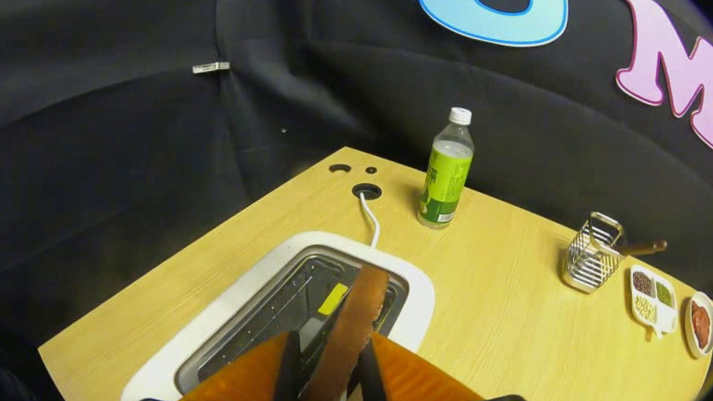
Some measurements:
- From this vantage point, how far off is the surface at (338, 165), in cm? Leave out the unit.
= 66.1
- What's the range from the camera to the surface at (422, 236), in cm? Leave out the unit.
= 47.5
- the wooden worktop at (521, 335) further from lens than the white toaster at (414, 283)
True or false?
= true
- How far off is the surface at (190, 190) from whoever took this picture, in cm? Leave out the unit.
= 71.5
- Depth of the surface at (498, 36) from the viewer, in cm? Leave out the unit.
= 44.7
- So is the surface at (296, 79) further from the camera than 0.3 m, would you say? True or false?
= true
